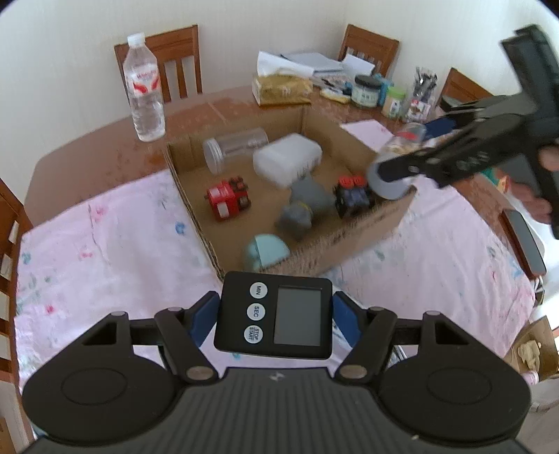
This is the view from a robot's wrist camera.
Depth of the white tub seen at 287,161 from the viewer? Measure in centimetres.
Approximately 33.3cm

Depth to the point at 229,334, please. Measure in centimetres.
Approximately 13.5cm

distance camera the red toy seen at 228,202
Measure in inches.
Approximately 11.7in

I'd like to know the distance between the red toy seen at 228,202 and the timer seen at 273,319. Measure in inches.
Approximately 7.4in

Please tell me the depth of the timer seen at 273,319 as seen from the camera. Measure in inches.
Approximately 5.5in

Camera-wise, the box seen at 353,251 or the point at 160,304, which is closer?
The point at 160,304

